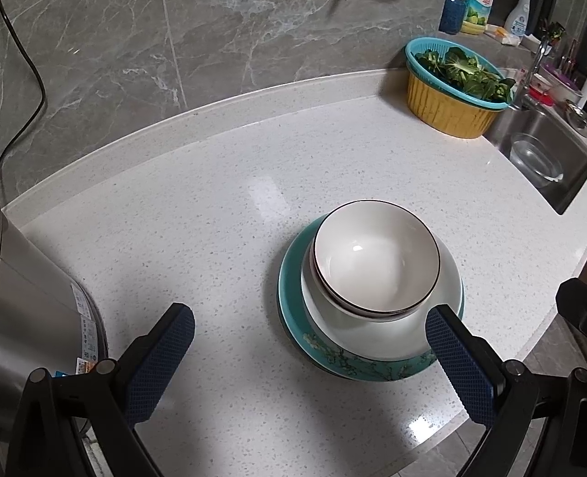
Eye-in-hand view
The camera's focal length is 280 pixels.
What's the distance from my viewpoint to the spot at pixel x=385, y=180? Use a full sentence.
By my estimate, the spot at pixel x=385, y=180 is 44.7 cm from the camera.
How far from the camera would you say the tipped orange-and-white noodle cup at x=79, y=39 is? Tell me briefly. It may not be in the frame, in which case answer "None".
None
